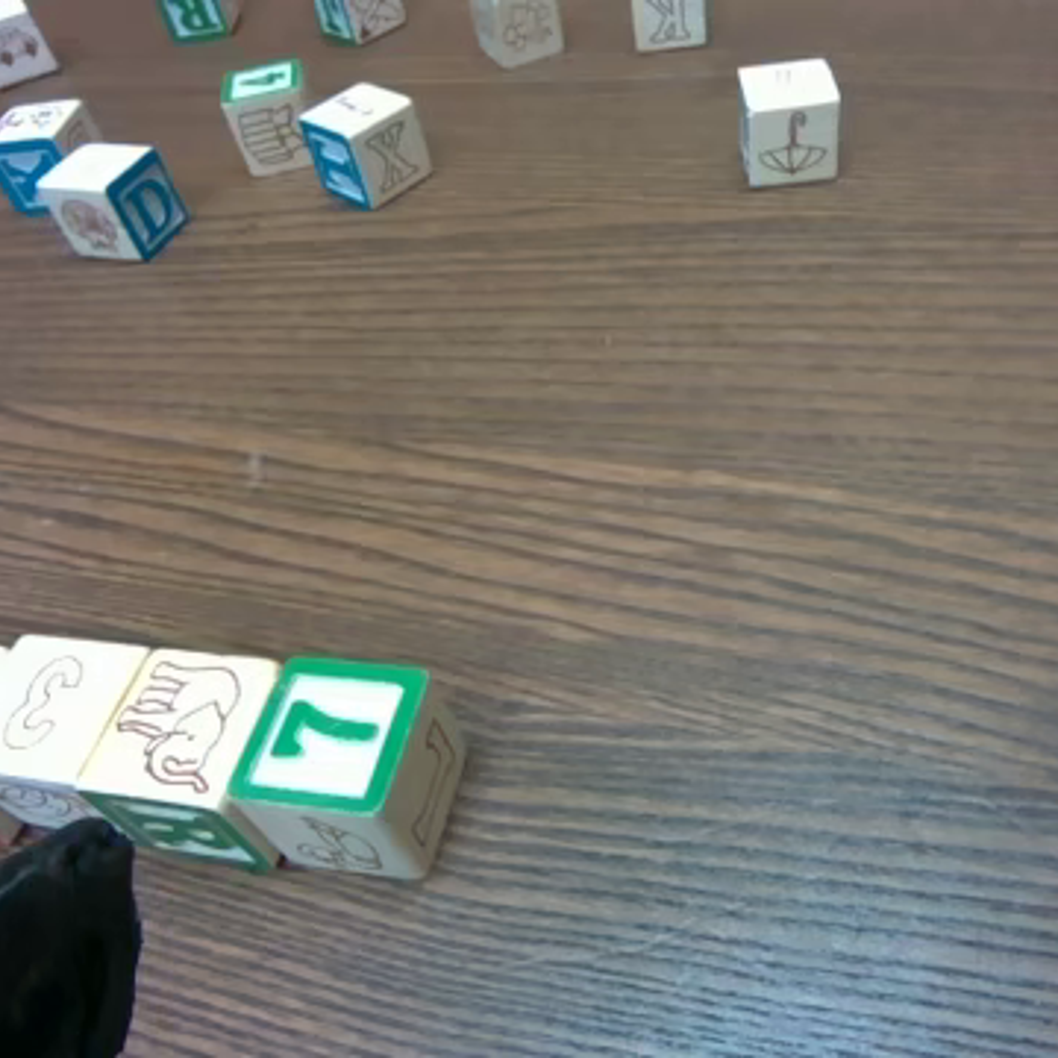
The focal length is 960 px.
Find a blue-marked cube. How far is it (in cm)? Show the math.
Location: (110, 195)
Endpoints: (81, 147), (149, 257)
Size in pixels = sqrt((149 - 81)^2 + (257 - 147)^2) = 129 px
Physical size: about 4.4 cm
Depth = focal length * physical size / size in pixels = 960 * 4.4 / 129 = 32.7 cm
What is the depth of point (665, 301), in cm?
29.3
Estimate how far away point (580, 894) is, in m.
0.18
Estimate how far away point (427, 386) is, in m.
0.28
